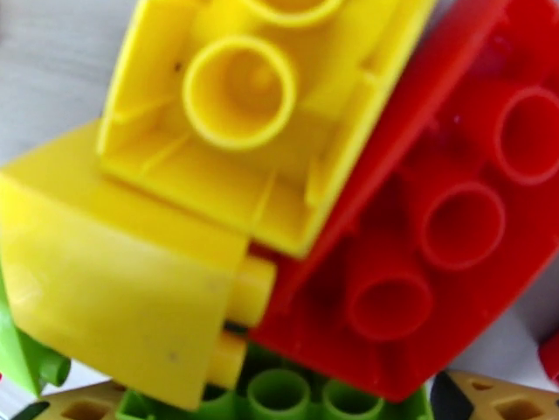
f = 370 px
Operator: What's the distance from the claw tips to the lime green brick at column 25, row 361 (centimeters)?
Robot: 7.4
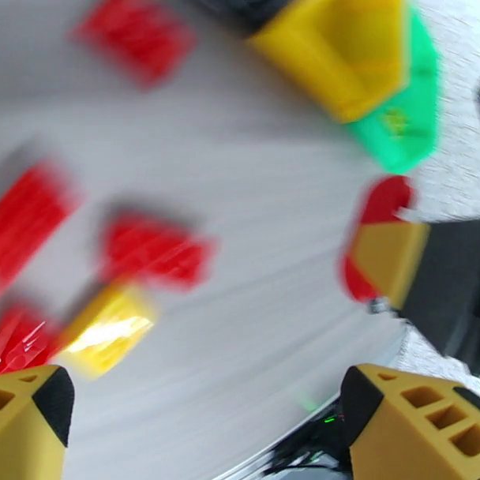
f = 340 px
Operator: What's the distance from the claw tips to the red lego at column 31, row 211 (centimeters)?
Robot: 11.3
